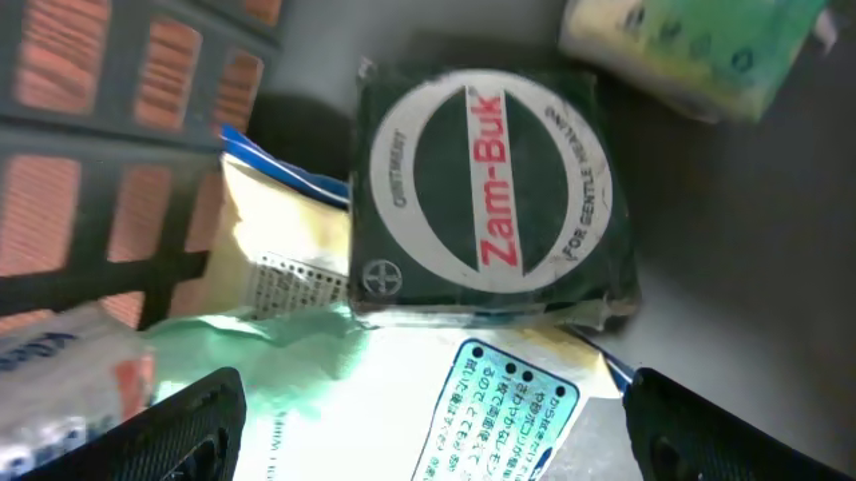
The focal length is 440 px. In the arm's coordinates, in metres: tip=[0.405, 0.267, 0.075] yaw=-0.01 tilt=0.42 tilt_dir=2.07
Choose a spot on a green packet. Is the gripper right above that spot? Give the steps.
Green packet: at (488, 412)
Going straight down, the gripper lands at: (442, 362)
Gap right in the picture ≈ 0.012 m
Gap up in the picture ≈ -0.015 m
Picture right, in the arm's axes = (cos(yaw), sin(yaw)) = (cos(-0.01), sin(-0.01)) = (1.000, -0.010)
Picture up, in the arm's axes = (-sin(yaw), cos(yaw)) = (0.010, 1.000)
Move = gap right × picture right + gap up × picture up = 0.012 × (1.000, -0.010) + (-0.015) × (0.010, 1.000) = (0.012, -0.015) m
New position = tip + move = (0.405, 0.267) + (0.012, -0.015) = (0.417, 0.252) m
Distance to move = √(0.012² + (-0.015)²) = 0.019 m
Lined up (within 0.02 m)? 0.019 < 0.02, so yes
